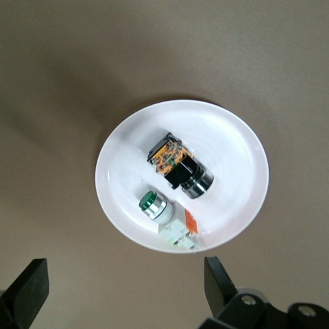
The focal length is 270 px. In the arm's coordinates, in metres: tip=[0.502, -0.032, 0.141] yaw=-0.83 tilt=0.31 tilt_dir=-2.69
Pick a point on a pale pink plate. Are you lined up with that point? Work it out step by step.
Pale pink plate: pixel (231, 154)
Where the gripper would land: (143, 168)
Error right in the image ~ 0.093 m
Error up in the image ~ 0.020 m
Image right, in the arm's axes = (cos(yaw), sin(yaw)) = (cos(-0.83), sin(-0.83)) = (0.675, -0.738)
Image up, in the arm's axes = (-sin(yaw), cos(yaw)) = (0.738, 0.675)
Move = error right * image right + error up * image up = 0.093 * (0.675, -0.738) + 0.020 * (0.738, 0.675) = (0.078, -0.055) m
Goal = tip + move = (0.502, -0.032) + (0.078, -0.055) = (0.580, -0.087) m
Length of the move = sqrt(0.078**2 + (-0.055)**2) = 0.095 m
Lined up (within 0.02 m)? 0.095 >= 0.02, so no
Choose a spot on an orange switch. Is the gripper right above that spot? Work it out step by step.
Orange switch: pixel (177, 166)
Where the gripper would land: (143, 168)
Error right in the image ~ 0.036 m
Error up in the image ~ 0.016 m
Image right, in the arm's axes = (cos(yaw), sin(yaw)) = (cos(-0.83), sin(-0.83)) = (0.675, -0.738)
Image up, in the arm's axes = (-sin(yaw), cos(yaw)) = (0.738, 0.675)
Move = error right * image right + error up * image up = 0.036 * (0.675, -0.738) + 0.016 * (0.738, 0.675) = (0.036, -0.016) m
Goal = tip + move = (0.502, -0.032) + (0.036, -0.016) = (0.538, -0.048) m
Length of the move = sqrt(0.036**2 + (-0.016)**2) = 0.039 m
Lined up (within 0.02 m)? 0.039 >= 0.02, so no
